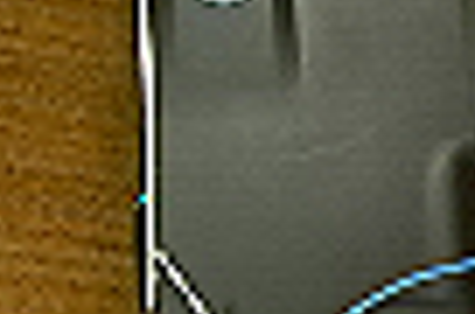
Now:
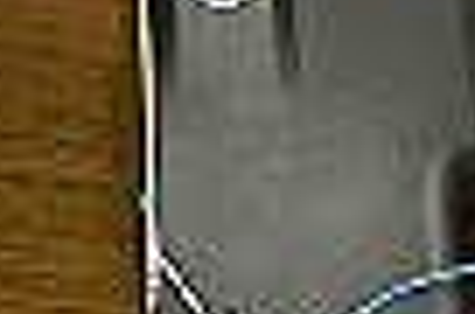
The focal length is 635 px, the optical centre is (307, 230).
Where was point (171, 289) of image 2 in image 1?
moved
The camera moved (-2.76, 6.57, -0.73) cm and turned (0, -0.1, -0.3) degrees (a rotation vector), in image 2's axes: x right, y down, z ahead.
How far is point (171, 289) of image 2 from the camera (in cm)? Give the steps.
Same point in image 1: it moved, so can't triangulate
Depth by eye ≈ 40.5 cm
